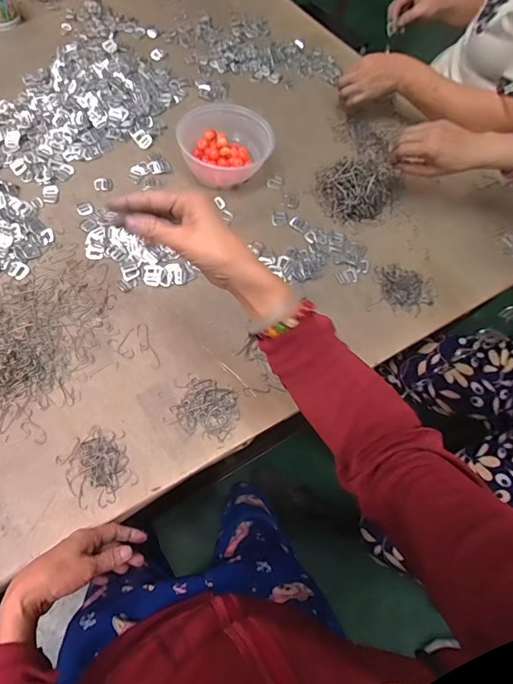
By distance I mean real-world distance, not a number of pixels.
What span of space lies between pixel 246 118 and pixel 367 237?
0.981 feet

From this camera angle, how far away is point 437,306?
0.742m

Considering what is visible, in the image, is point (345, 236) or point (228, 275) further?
point (345, 236)

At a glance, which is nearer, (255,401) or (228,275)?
(228,275)

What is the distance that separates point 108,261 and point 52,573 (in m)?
0.432

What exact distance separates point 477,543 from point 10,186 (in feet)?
2.506

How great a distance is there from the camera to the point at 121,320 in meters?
0.595

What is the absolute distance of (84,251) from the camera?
0.631 meters

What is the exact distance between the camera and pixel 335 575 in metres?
1.244

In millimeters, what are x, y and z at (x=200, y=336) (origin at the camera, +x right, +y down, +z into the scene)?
(-88, -10, 618)

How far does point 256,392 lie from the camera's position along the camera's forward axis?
59.5cm

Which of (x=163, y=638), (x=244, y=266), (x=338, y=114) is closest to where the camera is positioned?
(x=244, y=266)

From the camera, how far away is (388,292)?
0.730m

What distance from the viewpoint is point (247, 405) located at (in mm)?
586

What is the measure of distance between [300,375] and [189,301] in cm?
28.2

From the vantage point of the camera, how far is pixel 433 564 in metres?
0.339

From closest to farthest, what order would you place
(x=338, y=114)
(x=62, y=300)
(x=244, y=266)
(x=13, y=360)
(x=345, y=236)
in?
(x=244, y=266) → (x=13, y=360) → (x=62, y=300) → (x=345, y=236) → (x=338, y=114)

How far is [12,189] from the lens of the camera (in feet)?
2.127

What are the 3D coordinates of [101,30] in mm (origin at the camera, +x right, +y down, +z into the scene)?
(-363, -726, 904)

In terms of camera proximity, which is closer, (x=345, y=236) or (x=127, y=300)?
(x=127, y=300)

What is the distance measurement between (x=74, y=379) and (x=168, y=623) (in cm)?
30.5

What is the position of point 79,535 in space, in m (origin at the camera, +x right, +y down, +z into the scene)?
(-0.195, 0.209, 0.438)

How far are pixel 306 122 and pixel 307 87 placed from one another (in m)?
0.123
